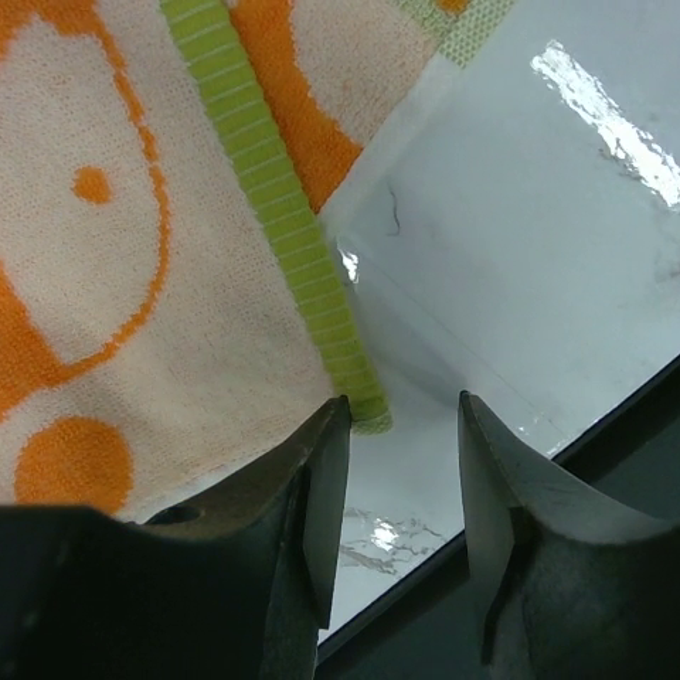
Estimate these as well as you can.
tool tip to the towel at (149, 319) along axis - 2.1 cm
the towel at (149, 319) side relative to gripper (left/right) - Left
